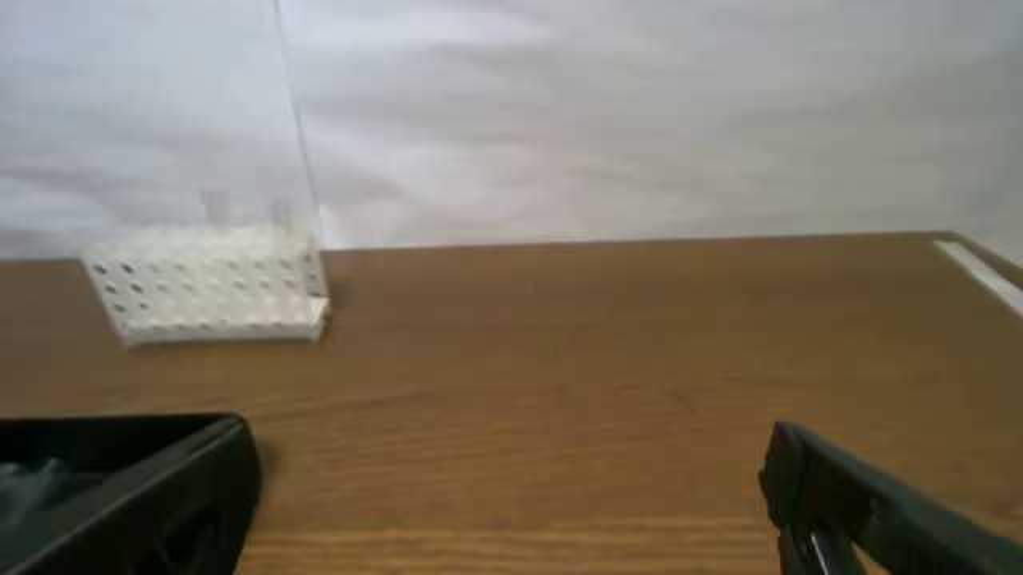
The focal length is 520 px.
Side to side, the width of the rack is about 102 millimeters.
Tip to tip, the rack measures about 181 millimeters.
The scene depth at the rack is 446 millimeters.
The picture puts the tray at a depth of 334 millimeters.
